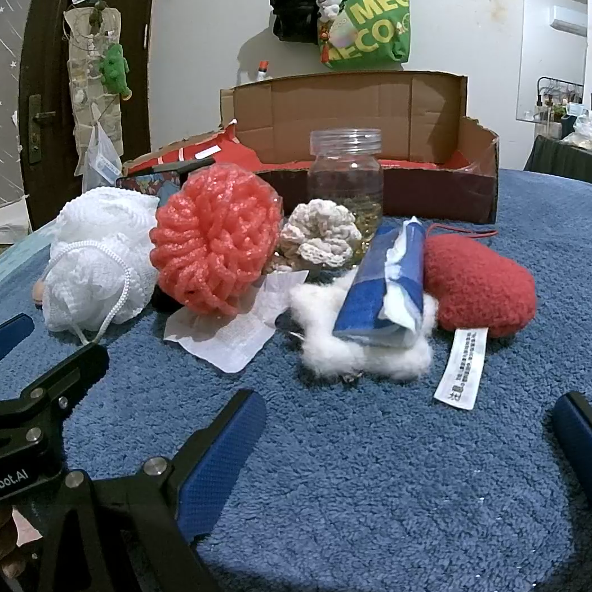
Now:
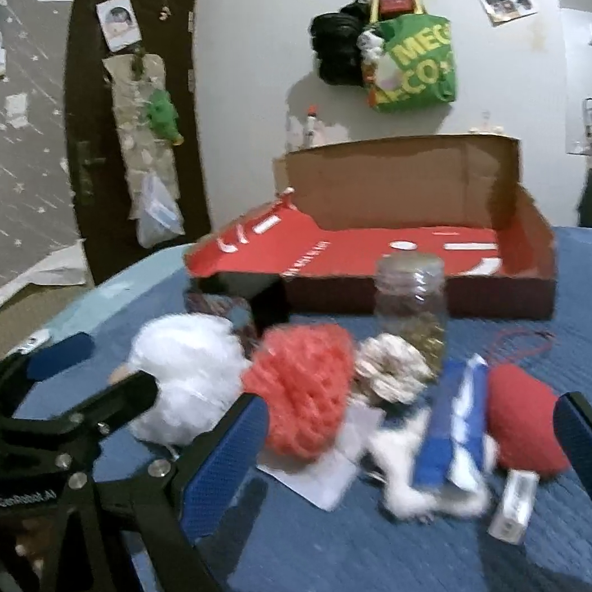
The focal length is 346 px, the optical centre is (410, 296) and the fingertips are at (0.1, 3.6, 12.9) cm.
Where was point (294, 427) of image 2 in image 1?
[205, 265]
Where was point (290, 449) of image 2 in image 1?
[198, 293]
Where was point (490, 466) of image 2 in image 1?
[430, 325]
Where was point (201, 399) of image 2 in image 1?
[115, 260]
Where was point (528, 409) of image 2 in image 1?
[474, 262]
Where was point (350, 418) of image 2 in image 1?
[271, 286]
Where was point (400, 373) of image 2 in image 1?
[329, 234]
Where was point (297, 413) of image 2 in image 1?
[209, 249]
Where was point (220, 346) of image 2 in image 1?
[144, 212]
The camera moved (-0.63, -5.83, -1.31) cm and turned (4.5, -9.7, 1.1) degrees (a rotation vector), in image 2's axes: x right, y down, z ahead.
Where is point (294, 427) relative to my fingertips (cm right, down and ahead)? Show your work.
In image 1: (205, 265)
Lens distortion: too large to triangulate
Depth: about 13.8 cm
Right of the camera: about -5.1 cm
Down from the camera: about 5.7 cm
Offset = (right, down, depth) - fingertips = (-5.1, 5.7, 13.8) - (0.1, 3.6, 12.9) = (-5.2, 2.1, 0.9) cm
Is that point where the fingertips would close? no
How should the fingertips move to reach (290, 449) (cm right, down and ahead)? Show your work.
In image 1: (198, 293)
Lens distortion: too large to triangulate
Depth: about 13.7 cm
Right of the camera: about -5.3 cm
Down from the camera: about 6.8 cm
Offset = (right, down, depth) - fingertips = (-5.3, 6.8, 13.7) - (0.1, 3.6, 12.9) = (-5.4, 3.2, 0.8) cm
Is that point where the fingertips would close? no
